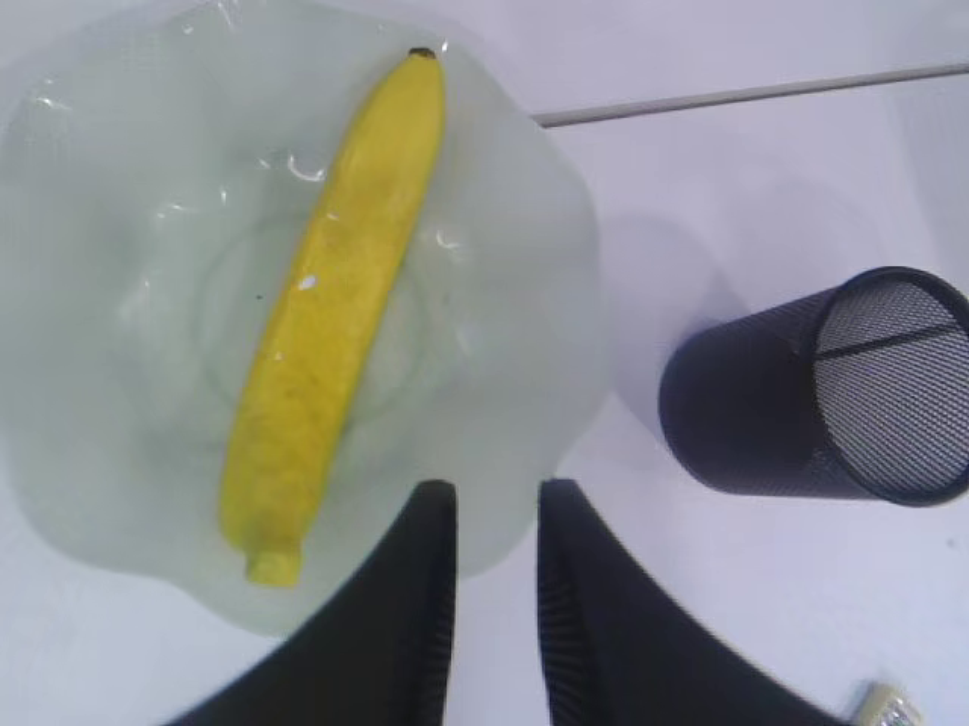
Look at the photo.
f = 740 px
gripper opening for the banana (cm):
3
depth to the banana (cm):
25
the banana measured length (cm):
18
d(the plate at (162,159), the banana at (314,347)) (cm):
9
